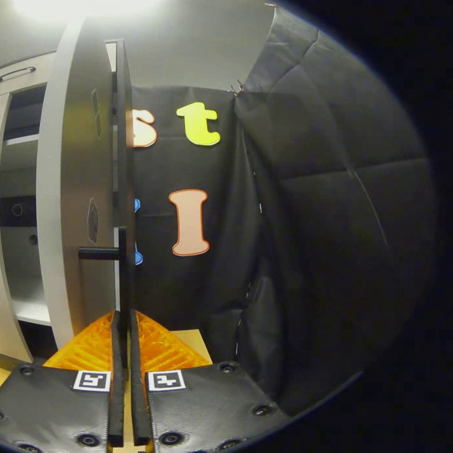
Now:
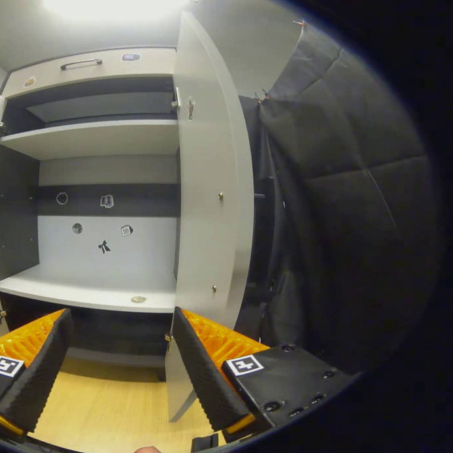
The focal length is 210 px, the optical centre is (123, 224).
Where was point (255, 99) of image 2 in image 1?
[231, 91]
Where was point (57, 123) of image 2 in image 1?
[10, 133]
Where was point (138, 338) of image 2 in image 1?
hidden
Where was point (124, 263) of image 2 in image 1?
hidden
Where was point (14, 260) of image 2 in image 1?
out of view
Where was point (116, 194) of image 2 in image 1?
hidden
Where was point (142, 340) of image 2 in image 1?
hidden
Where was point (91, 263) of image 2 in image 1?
hidden
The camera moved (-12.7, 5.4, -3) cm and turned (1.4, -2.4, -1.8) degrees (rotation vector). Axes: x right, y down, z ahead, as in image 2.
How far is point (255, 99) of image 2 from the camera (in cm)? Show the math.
In image 1: (231, 91)
Lens distortion: too large to triangulate
Depth by eye ~ 82.9 cm
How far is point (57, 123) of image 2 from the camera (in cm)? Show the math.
In image 1: (10, 133)
Lens distortion: too large to triangulate
Depth by eye ~ 68.4 cm
